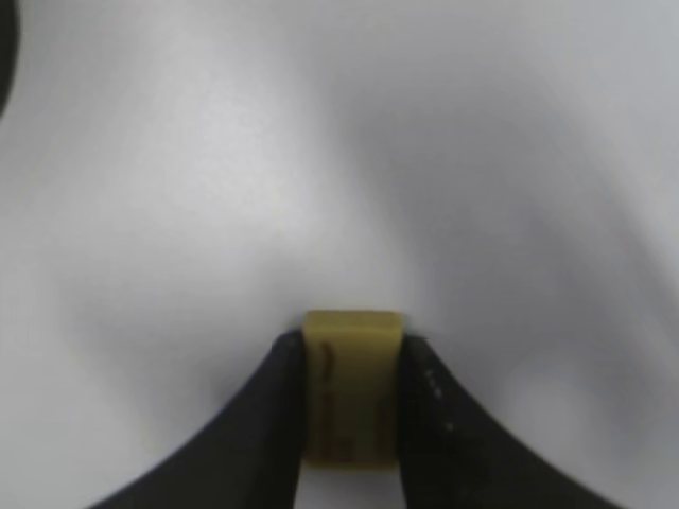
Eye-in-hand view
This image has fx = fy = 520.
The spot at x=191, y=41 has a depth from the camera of 0.112 m.
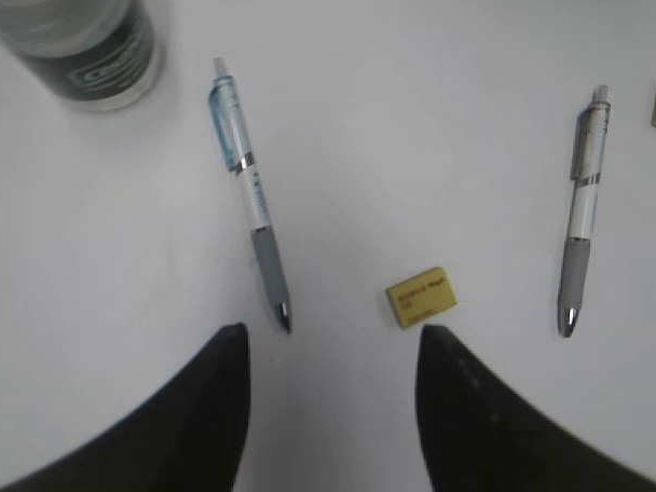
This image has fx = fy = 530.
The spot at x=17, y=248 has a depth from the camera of 0.257 m.
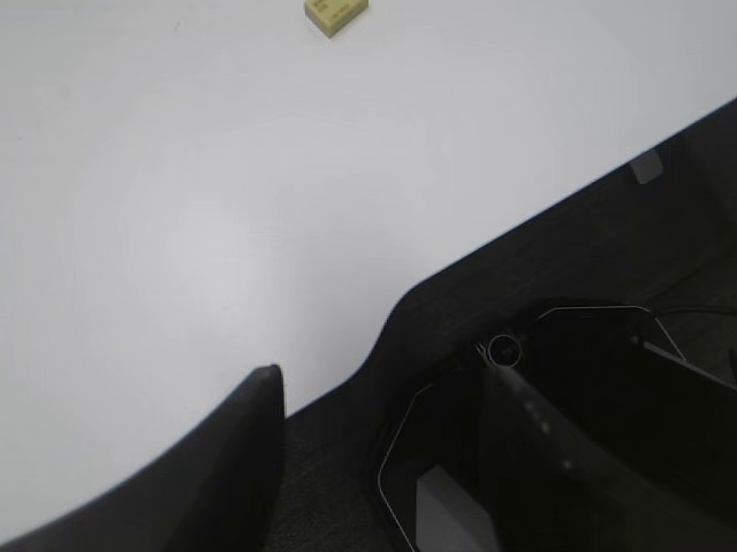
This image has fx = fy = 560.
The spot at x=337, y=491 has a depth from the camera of 0.959 m.
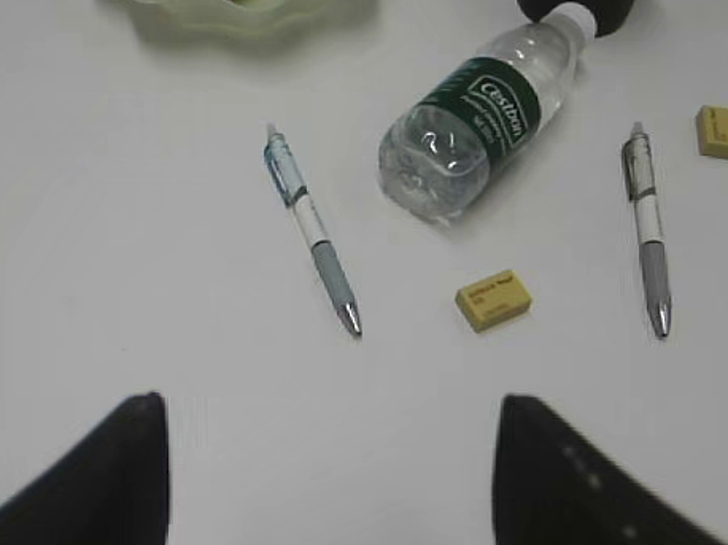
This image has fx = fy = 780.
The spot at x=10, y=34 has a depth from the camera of 0.492 m.
